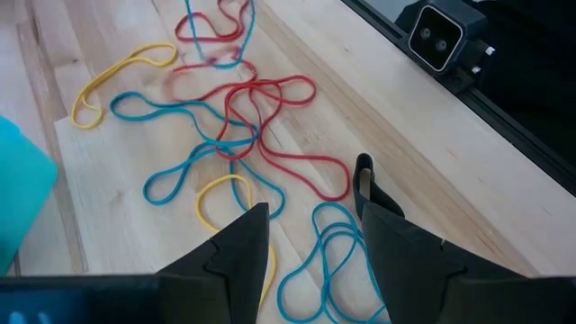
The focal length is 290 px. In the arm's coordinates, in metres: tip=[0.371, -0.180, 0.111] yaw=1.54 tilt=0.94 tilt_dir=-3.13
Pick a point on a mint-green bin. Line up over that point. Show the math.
Mint-green bin: at (29, 170)
Where the gripper would land: (316, 276)
Gap right in the picture ~ -0.209 m
Gap up in the picture ~ 0.071 m
Picture right, in the arm's axes = (cos(yaw), sin(yaw)) = (cos(1.54), sin(1.54)) = (0.031, 1.000)
Picture up, in the arm's axes = (-sin(yaw), cos(yaw)) = (-1.000, 0.031)
Move = gap right * picture right + gap up * picture up = -0.209 * (0.031, 1.000) + 0.071 * (-1.000, 0.031) = (-0.077, -0.207) m
Goal = tip + move = (0.371, -0.180) + (-0.077, -0.207) = (0.294, -0.387) m
Distance to move = sqrt((-0.077)**2 + (-0.207)**2) = 0.221 m
Lined up before moving (within 0.02 m)? 0.221 >= 0.02, so no
